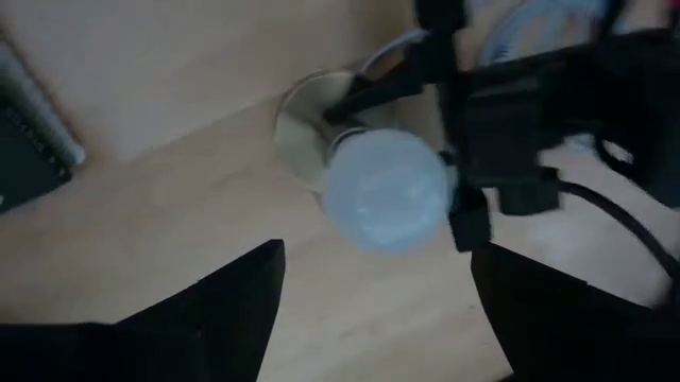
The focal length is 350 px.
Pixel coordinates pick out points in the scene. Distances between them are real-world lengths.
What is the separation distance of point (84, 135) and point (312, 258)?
0.702 ft

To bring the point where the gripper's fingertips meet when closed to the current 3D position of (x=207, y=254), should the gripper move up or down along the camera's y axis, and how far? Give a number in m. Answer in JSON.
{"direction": "down", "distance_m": 0.037}

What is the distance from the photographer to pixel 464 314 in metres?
0.411

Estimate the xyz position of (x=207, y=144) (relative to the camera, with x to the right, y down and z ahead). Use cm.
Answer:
(-10.7, -3.9, 27.8)

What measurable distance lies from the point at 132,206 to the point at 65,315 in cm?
12.2

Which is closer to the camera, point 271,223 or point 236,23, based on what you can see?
point 236,23

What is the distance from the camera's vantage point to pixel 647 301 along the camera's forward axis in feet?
1.570

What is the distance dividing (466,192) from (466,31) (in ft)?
0.471

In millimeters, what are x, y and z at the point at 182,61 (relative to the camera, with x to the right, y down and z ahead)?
(-117, -97, 252)

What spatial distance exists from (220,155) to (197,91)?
0.052 metres

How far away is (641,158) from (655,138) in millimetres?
13

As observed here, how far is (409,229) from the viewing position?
0.158 m

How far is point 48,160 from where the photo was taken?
233 millimetres

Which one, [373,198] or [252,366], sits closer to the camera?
[252,366]

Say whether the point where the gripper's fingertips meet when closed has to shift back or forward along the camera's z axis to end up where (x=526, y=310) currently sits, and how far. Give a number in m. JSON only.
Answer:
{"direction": "back", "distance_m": 0.033}

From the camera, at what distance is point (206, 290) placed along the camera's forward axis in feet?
0.238

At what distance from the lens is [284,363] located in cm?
38.1

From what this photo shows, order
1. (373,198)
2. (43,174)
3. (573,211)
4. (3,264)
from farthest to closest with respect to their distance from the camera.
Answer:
(573,211)
(3,264)
(43,174)
(373,198)

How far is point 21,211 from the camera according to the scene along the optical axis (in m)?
0.260

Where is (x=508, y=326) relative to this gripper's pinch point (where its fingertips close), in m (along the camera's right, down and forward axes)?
(0.031, 0.014, -0.025)

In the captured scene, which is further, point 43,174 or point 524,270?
point 43,174

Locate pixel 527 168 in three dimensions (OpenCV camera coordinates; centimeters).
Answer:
(9.2, -1.2, 16.9)

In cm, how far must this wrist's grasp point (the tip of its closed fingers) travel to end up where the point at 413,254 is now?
26.6

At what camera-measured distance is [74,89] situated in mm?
243

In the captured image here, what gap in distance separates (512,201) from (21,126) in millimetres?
305

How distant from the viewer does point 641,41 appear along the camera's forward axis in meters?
0.165

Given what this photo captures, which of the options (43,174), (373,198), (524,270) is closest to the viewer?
(524,270)
